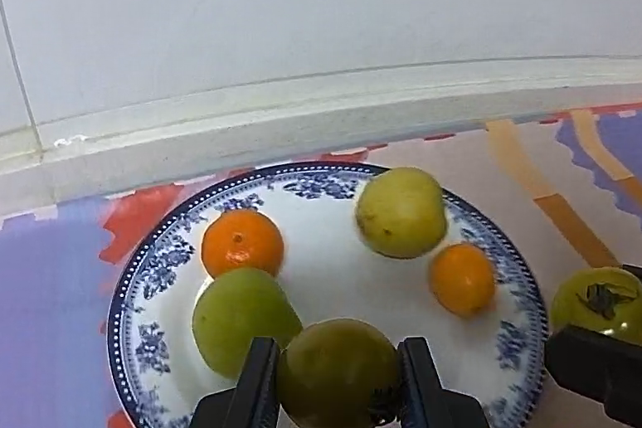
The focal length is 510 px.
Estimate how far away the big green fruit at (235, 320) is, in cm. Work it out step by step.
True size ≈ 4.3 cm
Opposite edges: (197, 347), (282, 290)
Apparent size = √((282 − 197)² + (347 − 290)²) = 102 px
Distance = focal length × true size ÷ apparent size = 510 × 4.3 ÷ 102 = 21.5 cm
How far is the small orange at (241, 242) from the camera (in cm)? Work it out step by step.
True size ≈ 4.1 cm
Opposite edges: (201, 243), (283, 241)
Apparent size = √((283 − 201)² + (243 − 241)²) = 82 px
Distance = focal length × true size ÷ apparent size = 510 × 4.1 ÷ 82 = 25.5 cm
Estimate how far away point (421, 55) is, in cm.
32.8
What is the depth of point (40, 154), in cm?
27.4
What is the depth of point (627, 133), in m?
0.39
